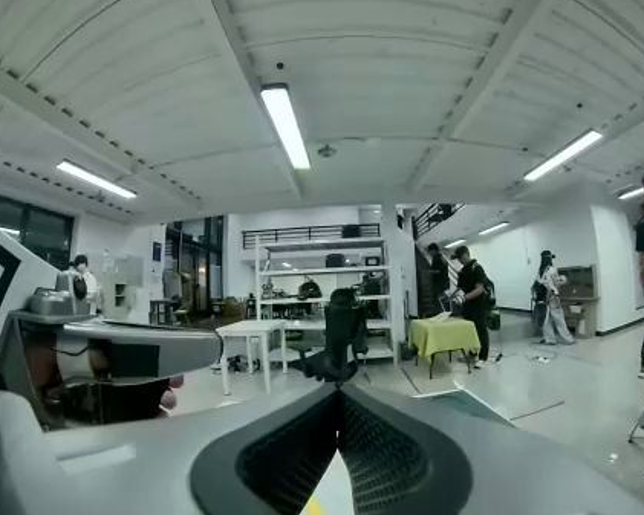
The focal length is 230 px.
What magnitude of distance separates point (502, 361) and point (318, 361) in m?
2.657

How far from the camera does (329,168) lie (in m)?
3.383

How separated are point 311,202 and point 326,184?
17.97 inches

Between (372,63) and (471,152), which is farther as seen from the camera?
(471,152)

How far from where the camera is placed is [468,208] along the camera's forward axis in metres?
4.981

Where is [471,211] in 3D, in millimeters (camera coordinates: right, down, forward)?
(3615, -1174, 4953)

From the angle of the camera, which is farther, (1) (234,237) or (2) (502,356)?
(1) (234,237)

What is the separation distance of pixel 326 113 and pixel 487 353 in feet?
11.670

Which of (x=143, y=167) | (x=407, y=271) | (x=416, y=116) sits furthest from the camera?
(x=407, y=271)

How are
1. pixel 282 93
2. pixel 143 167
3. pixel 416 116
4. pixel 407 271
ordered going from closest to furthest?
pixel 282 93 → pixel 416 116 → pixel 143 167 → pixel 407 271

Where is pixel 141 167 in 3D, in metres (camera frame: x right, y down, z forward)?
(-2.517, -1.282, 2.731)

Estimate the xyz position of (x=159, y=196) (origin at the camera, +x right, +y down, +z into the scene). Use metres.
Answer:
(-3.034, -1.173, 3.871)

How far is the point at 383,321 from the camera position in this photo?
11.564ft

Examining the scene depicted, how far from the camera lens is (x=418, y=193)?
3861 millimetres

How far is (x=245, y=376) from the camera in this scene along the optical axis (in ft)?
9.415

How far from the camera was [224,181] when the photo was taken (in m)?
3.595

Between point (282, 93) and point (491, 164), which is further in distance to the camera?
point (491, 164)

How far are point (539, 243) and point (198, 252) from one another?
8231 mm

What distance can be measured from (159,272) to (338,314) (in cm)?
538.4

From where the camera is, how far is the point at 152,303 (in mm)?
4663

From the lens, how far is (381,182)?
382.2 centimetres

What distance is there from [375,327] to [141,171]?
3.996 metres

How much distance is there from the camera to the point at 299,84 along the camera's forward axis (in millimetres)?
1835
